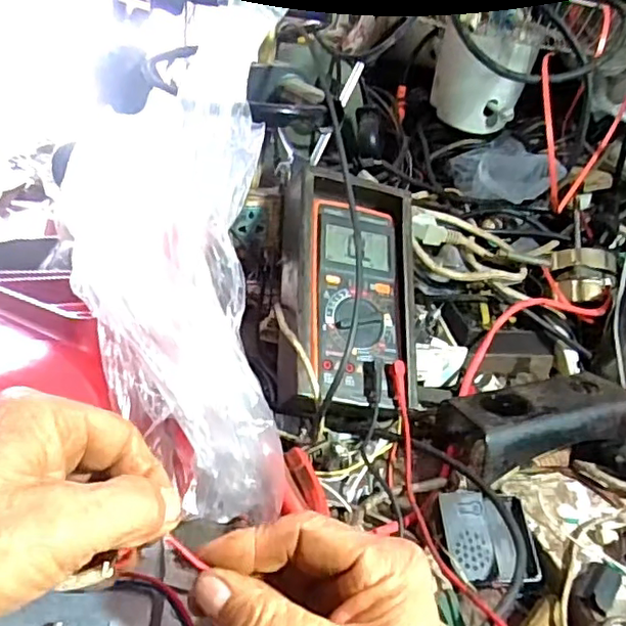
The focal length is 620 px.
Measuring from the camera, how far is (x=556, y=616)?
0.363m

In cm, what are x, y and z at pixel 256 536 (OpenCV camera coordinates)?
(-2.3, 9.1, 25.0)

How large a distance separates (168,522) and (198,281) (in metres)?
0.171

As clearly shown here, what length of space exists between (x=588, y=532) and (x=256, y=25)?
407 mm

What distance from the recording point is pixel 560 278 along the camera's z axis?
640 millimetres

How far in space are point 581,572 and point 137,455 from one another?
286 mm

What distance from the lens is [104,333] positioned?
0.342 m

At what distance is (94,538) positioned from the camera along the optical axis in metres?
0.201

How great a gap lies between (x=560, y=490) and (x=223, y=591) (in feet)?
0.985

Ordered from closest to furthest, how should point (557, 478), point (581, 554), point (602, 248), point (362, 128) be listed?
point (581, 554) < point (557, 478) < point (602, 248) < point (362, 128)

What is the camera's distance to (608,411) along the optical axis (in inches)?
18.43

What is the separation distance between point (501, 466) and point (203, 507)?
0.209 metres

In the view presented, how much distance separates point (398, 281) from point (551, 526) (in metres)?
0.227

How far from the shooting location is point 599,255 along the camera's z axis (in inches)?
25.96

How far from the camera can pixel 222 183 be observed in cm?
37.6

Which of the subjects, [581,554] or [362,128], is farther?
[362,128]

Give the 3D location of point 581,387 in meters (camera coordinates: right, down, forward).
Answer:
(0.216, 0.060, 0.496)

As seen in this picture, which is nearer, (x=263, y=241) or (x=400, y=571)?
(x=400, y=571)

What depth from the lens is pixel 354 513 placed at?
0.407 meters

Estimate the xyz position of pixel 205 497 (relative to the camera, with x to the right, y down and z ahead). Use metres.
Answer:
(-0.063, 0.108, 0.359)

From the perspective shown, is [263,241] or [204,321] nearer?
[204,321]

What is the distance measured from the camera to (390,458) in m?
0.486

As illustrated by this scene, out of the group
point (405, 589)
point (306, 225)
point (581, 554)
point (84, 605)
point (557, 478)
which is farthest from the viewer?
point (306, 225)
